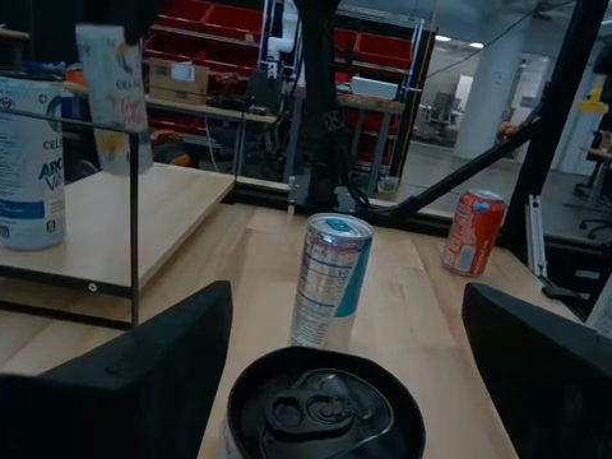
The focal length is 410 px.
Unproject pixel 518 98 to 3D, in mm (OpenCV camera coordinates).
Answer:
(2189, -1347, 4164)

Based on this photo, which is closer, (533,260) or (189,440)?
(189,440)

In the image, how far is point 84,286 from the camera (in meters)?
0.360

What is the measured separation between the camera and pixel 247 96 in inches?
117.74

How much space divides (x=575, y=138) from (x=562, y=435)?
511.2 cm

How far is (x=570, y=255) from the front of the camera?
75.1 cm

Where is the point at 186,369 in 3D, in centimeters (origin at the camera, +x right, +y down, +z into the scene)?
(-2.2, 2.5, 7.5)

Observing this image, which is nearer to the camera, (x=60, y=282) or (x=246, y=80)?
(x=60, y=282)

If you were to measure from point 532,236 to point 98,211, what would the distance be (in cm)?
67.1

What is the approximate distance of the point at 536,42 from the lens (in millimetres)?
4092

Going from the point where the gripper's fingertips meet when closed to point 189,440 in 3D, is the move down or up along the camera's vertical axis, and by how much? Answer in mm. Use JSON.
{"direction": "down", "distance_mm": 20}

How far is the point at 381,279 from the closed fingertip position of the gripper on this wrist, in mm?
452

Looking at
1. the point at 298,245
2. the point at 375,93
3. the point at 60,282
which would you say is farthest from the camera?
the point at 375,93

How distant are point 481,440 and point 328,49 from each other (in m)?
0.566

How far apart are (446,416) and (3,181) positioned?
16.73 inches

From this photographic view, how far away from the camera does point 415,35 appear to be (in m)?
3.492

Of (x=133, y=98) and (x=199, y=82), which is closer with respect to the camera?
(x=133, y=98)

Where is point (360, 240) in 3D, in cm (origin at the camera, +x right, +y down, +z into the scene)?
(4.1, 0.8, 30.8)

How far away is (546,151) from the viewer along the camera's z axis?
2.291 feet

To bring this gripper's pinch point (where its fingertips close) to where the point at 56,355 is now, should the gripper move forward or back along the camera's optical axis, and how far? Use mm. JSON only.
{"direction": "forward", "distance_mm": 222}

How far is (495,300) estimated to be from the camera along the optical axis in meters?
0.092

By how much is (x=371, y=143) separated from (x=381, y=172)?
0.280 metres

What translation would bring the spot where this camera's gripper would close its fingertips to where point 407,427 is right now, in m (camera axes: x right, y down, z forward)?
(0.015, 0.037, 0.008)

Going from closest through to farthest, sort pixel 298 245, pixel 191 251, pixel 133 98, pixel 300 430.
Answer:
pixel 300 430
pixel 133 98
pixel 191 251
pixel 298 245

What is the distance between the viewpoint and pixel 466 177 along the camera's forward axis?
2.355 ft

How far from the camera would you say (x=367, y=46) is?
3.471 meters

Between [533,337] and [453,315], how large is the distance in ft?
1.443
